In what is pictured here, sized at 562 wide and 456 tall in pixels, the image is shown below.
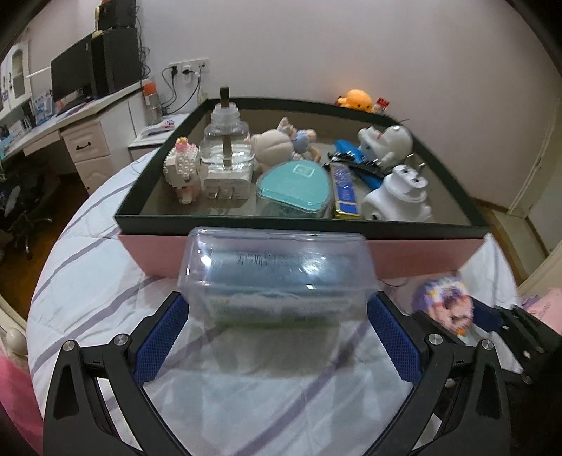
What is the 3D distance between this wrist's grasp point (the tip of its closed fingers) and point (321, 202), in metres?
0.063

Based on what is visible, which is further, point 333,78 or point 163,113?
point 163,113

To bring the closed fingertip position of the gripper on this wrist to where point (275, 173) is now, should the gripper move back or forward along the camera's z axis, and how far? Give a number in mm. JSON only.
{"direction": "forward", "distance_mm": 30}

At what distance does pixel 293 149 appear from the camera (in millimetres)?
216

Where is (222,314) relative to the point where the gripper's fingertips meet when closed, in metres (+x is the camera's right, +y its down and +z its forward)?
(-0.027, 0.008, -0.028)

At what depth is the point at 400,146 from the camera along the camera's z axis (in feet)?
0.699

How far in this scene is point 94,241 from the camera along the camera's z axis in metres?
0.145

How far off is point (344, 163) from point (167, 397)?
249 mm

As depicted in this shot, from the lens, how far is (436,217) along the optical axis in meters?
0.186

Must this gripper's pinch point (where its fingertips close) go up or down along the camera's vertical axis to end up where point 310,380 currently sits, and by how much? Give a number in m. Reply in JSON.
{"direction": "down", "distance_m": 0.049}

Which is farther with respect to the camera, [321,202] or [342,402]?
[321,202]

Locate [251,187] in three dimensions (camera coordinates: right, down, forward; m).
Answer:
(-0.022, -0.040, 0.194)

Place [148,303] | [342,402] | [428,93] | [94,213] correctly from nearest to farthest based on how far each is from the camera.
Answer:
1. [342,402]
2. [148,303]
3. [94,213]
4. [428,93]

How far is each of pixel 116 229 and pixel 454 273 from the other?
313 mm

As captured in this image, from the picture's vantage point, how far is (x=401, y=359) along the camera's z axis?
6.4 cm

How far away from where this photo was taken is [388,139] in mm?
215

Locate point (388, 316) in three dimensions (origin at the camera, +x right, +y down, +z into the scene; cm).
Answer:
(4.9, 3.8, 8.0)

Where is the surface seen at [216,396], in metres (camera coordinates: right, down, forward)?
(-0.032, 0.090, 0.088)

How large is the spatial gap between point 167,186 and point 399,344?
187 millimetres

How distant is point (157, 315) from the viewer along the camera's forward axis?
80 mm

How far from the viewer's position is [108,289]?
0.394 ft

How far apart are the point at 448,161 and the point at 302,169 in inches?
71.53

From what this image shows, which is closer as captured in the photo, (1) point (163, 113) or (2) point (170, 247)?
(2) point (170, 247)

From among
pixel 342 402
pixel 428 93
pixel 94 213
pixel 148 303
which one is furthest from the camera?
pixel 428 93

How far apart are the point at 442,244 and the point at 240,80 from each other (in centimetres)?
123.4

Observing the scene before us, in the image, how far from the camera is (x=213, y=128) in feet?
0.496

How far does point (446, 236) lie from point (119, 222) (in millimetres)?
202
